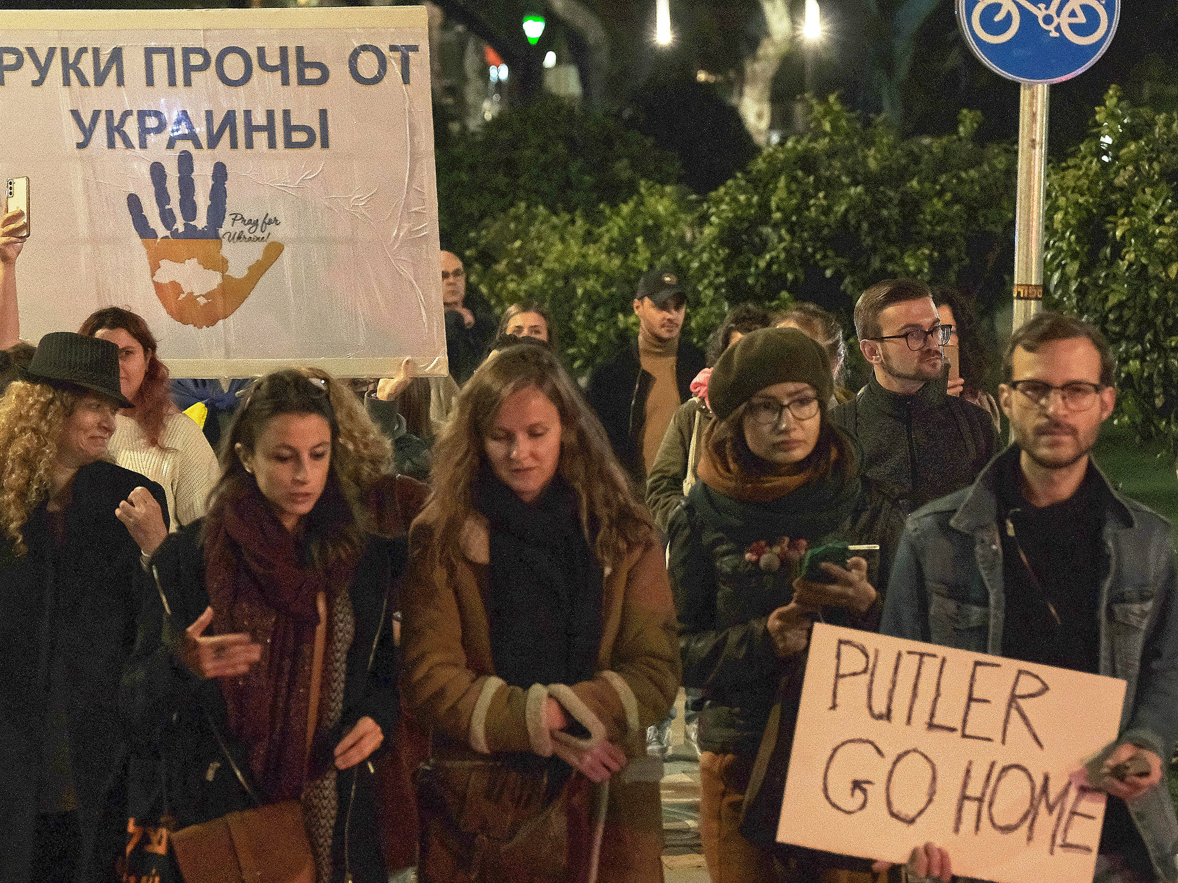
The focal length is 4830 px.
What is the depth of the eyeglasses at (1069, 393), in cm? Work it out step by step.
Edge pixels: (1009, 384), (1105, 388)
True size across the view ≈ 15.3 cm
Size in pixels = √((1105 - 1009)² + (388 - 384)²) = 96 px
Depth = focal length · true size / size in pixels = 4830 · 15.3 / 96 = 769.8 cm
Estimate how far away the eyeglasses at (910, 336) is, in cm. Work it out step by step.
Edge pixels: (864, 339), (947, 324)
True size across the view ≈ 20.0 cm
Size in pixels = √((947 - 864)² + (339 - 324)²) = 84 px
Depth = focal length · true size / size in pixels = 4830 · 20.0 / 84 = 1150.0 cm
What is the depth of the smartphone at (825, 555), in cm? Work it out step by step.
Edge pixels: (802, 558), (849, 558)
True size across the view ≈ 8.1 cm
Size in pixels = 849 - 802 = 47 px
Depth = focal length · true size / size in pixels = 4830 · 8.1 / 47 = 832.4 cm
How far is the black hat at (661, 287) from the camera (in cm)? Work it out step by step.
Edge pixels: (635, 294), (687, 294)
True size across the view ≈ 18.4 cm
Size in pixels = 687 - 635 = 52 px
Depth = focal length · true size / size in pixels = 4830 · 18.4 / 52 = 1709.1 cm
